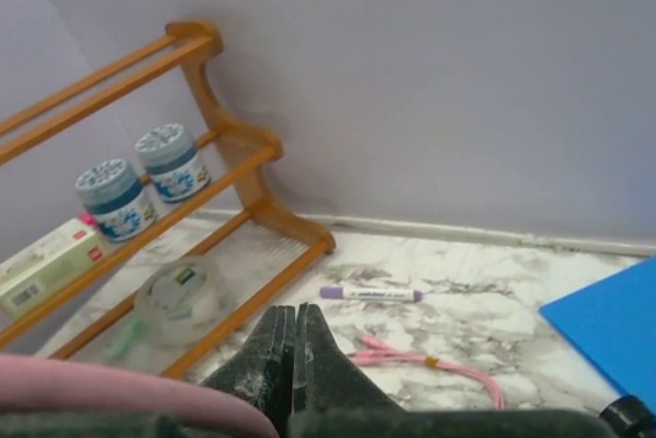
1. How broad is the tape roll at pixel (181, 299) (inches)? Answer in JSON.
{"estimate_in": 4.1}
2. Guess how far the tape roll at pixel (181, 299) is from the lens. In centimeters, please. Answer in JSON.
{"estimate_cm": 65.6}
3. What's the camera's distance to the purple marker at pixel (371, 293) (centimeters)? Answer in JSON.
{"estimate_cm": 64.5}
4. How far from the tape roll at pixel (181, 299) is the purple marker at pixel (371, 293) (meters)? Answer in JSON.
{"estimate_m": 0.227}
